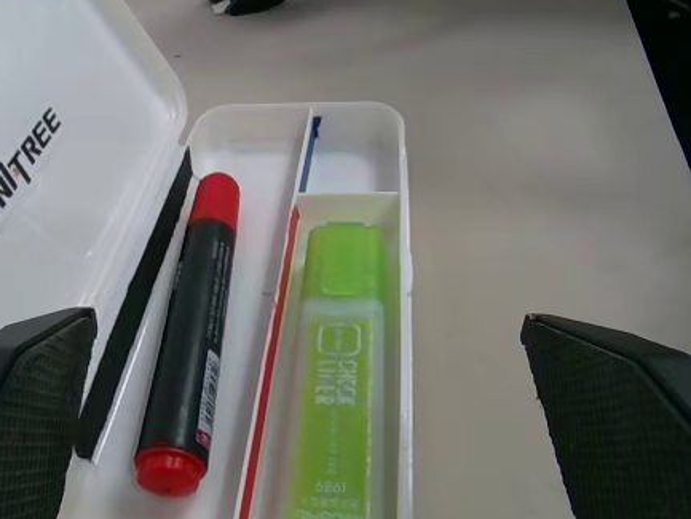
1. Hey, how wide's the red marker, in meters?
Around 0.017 m across.
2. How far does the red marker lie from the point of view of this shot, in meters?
Around 0.186 m.
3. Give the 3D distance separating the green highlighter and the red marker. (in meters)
I'd say 0.045 m.
